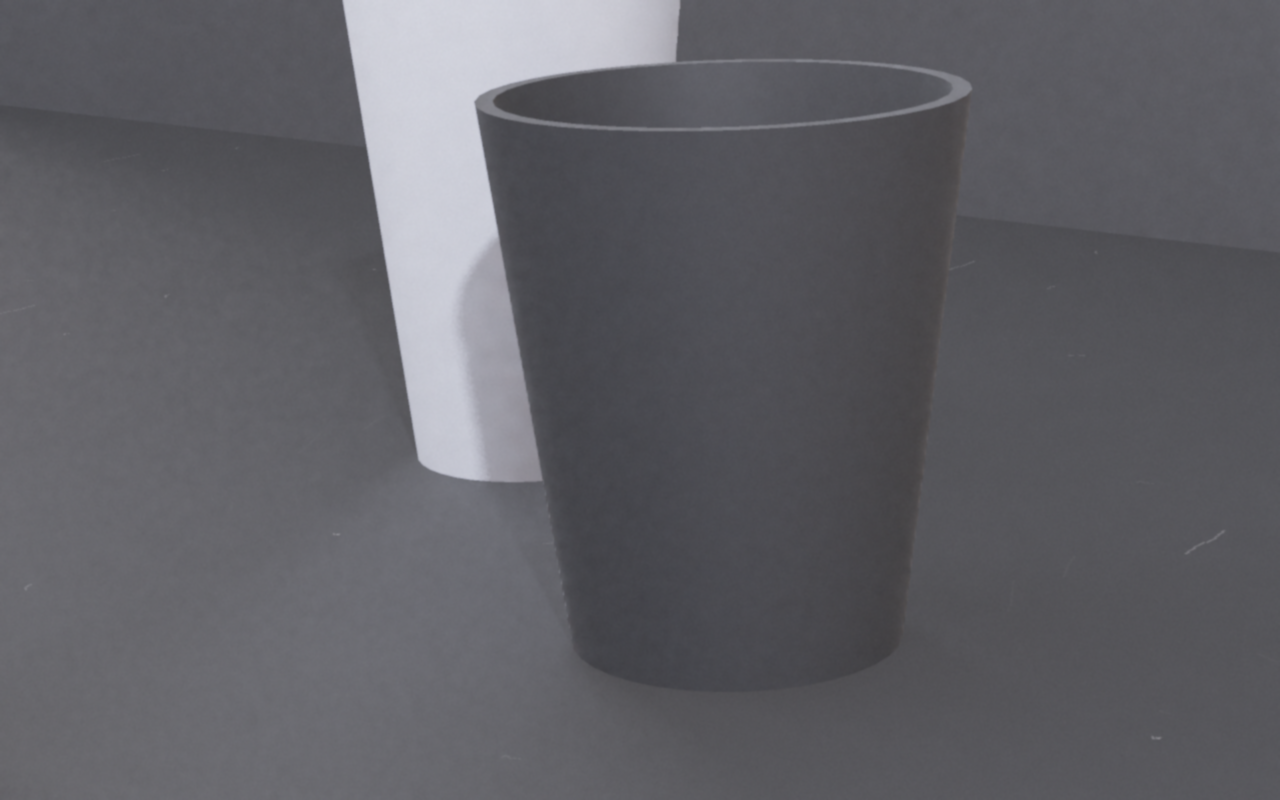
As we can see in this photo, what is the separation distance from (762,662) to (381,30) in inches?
6.76

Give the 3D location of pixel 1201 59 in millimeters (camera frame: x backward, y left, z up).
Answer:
(-780, -157, 95)

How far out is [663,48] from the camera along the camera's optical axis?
1.854ft

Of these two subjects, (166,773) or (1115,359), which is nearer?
(166,773)

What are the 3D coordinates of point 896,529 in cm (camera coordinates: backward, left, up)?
(-45.6, -4.2, -2.1)

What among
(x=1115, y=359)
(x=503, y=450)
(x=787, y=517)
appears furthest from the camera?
(x=1115, y=359)

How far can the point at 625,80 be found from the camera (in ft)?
1.604

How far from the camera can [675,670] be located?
17.80 inches

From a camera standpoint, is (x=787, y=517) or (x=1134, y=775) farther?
(x=787, y=517)

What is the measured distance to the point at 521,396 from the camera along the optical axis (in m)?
0.569

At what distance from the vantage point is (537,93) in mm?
476

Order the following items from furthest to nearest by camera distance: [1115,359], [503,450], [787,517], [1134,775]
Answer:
[1115,359]
[503,450]
[787,517]
[1134,775]

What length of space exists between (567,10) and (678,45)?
365mm

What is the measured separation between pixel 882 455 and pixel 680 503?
3.4 cm

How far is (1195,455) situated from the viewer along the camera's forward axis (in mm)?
578

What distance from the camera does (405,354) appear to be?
23.00 inches

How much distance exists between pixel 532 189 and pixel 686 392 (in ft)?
0.131

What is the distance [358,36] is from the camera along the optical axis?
1.847 feet

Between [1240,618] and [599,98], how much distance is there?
143 millimetres

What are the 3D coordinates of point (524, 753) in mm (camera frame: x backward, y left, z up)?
(-428, 18, -54)

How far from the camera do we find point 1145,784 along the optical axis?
0.408 m

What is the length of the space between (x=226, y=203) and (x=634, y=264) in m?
0.503

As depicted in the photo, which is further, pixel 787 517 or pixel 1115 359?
pixel 1115 359
